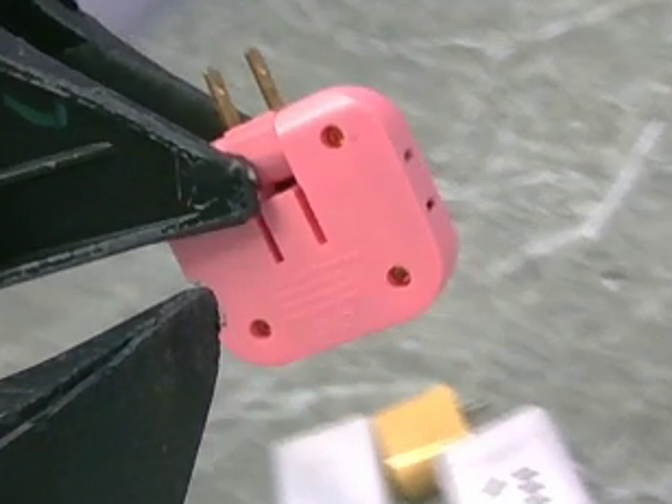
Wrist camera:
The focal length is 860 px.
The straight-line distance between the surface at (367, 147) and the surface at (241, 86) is 51.0 centimeters.
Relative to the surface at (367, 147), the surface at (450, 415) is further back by 22.4 centimeters.
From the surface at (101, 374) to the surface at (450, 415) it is 33.0 centimeters.
